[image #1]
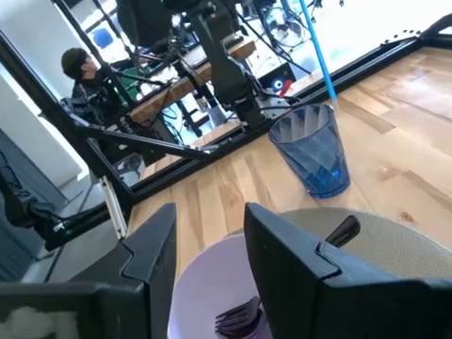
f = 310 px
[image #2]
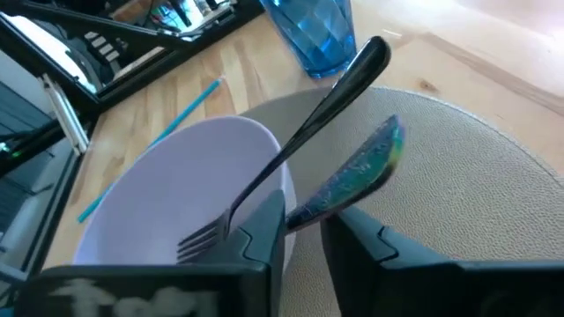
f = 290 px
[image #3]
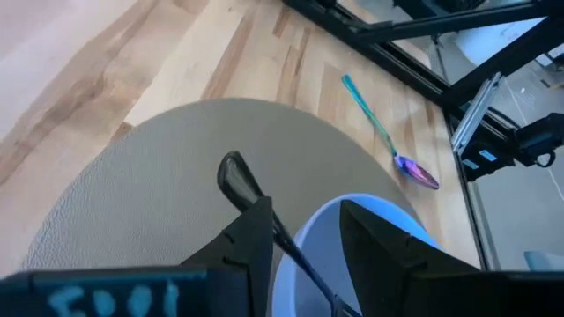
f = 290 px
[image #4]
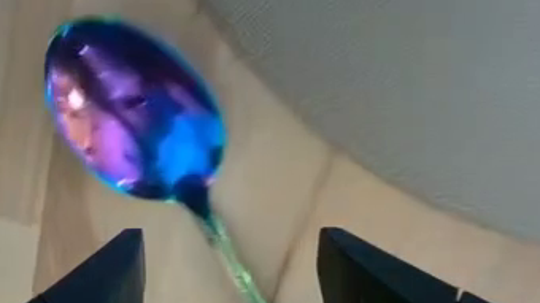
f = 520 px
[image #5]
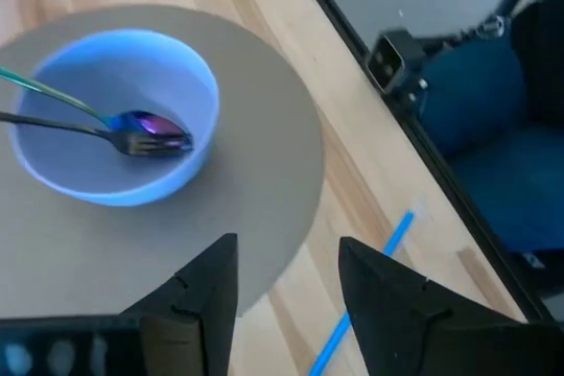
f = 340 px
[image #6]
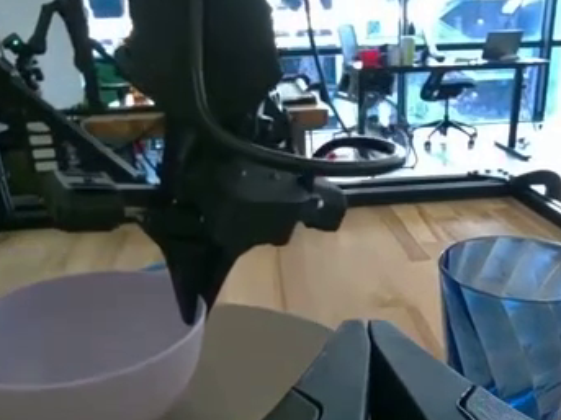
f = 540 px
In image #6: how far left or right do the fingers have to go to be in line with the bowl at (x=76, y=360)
Roughly 7.3 inches to the left for the bowl at (x=76, y=360).
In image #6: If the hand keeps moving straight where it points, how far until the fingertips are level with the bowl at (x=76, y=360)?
About 9.0 inches, forward only.
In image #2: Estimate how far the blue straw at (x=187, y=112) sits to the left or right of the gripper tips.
5.6 inches to the left, roughly.
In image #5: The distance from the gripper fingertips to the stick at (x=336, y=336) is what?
approx 8.0 inches
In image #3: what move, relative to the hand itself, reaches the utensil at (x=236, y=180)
1.2 inches to the left, 0.3 inches up and 0.5 inches forward.
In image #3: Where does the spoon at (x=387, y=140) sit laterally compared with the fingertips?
Estimate: 5.5 inches to the right.
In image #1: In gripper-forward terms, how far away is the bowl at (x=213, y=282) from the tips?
7.9 inches.
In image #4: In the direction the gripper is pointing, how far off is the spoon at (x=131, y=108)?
Looks like 2.1 inches.
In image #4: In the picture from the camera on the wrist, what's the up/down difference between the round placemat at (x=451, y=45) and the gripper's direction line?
Moving 1.4 inches up aligns it.
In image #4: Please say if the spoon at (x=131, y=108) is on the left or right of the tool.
It's left for the spoon at (x=131, y=108).
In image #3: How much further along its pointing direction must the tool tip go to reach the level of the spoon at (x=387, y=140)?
Roughly 12.2 inches.
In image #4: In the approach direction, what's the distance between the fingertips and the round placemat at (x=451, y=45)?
About 2.7 inches.
